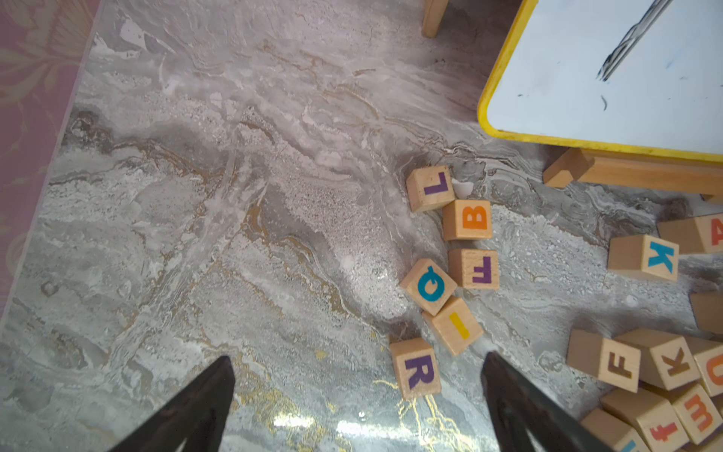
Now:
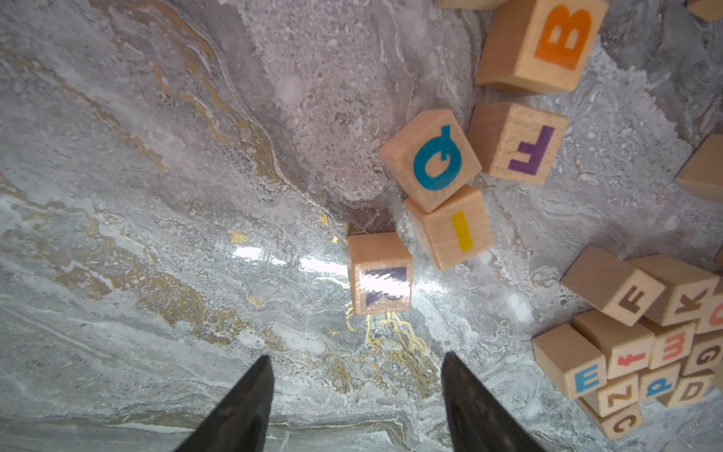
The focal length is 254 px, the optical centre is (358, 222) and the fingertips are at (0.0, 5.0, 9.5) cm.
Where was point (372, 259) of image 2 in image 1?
[407, 352]
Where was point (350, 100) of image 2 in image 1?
[378, 261]
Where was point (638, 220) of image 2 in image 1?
[601, 302]
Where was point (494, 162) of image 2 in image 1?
[463, 280]
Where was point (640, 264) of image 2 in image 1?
[624, 338]
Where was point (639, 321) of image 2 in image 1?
[641, 386]
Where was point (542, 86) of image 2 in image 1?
[475, 238]
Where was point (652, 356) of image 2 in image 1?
[685, 427]
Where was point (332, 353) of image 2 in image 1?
out of view
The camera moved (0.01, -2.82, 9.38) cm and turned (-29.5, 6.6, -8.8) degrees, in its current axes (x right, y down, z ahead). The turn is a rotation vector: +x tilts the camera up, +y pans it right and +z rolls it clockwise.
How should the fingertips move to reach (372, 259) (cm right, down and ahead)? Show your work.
Match in image 1: (407, 352)
Lens distortion: small, but non-square pixels can throw off triangulation
Depth by eye: about 12.0 cm
Right of the camera = (x - centre x) * depth / focal length = (372 - 358) * 12.0 / 254 = 0.7 cm
Down from the camera = (y - centre y) * depth / focal length = (259 - 222) * 12.0 / 254 = 1.7 cm
Offset = (right, down, depth) - fingertips = (0.7, 1.7, 12.0) - (0.0, 5.0, 9.5) = (0.7, -3.3, 2.5) cm
Is that point where the fingertips would close? no
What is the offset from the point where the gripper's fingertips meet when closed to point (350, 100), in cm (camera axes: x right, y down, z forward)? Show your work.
Match in image 1: (378, 261)
Lens distortion: small, but non-square pixels can throw off triangulation
Depth by eye: about 12.1 cm
Right of the camera: about -0.4 cm
Down from the camera: about -5.4 cm
Offset = (right, down, depth) - fingertips = (-0.4, -5.4, 12.1) - (0.0, 5.0, 9.5) = (-0.4, -10.4, 2.6) cm
Is that point where the fingertips would close? no
